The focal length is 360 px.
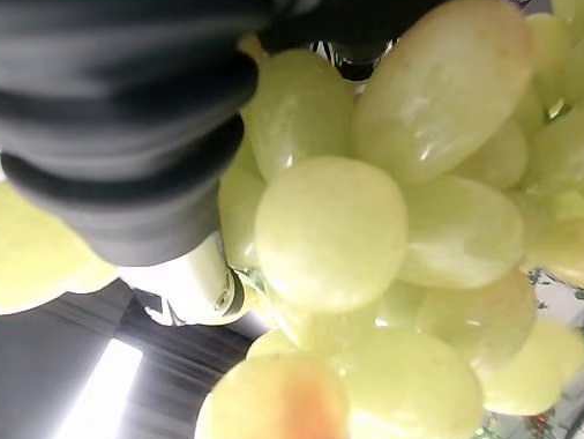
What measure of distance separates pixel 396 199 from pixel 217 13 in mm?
50

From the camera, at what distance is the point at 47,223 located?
12.2cm

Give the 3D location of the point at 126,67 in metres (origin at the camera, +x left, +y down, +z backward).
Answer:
(0.028, -0.026, -0.065)

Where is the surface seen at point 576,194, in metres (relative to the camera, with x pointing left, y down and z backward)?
(-0.095, -0.008, -0.121)

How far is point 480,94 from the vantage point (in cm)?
7.5

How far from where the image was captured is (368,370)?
0.10 m

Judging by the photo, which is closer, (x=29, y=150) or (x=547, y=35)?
(x=29, y=150)

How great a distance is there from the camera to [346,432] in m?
0.10

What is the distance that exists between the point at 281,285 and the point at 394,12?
75 mm

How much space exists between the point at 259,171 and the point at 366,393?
7.4 cm

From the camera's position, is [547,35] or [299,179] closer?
[299,179]

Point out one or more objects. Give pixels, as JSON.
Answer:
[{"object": "blown-out white light strip", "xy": [98, 410]}]

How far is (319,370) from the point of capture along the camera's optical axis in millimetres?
97

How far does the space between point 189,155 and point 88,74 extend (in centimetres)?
2.9

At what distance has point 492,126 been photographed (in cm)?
7.9

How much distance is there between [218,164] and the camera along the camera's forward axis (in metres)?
0.10

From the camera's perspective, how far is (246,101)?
0.09m
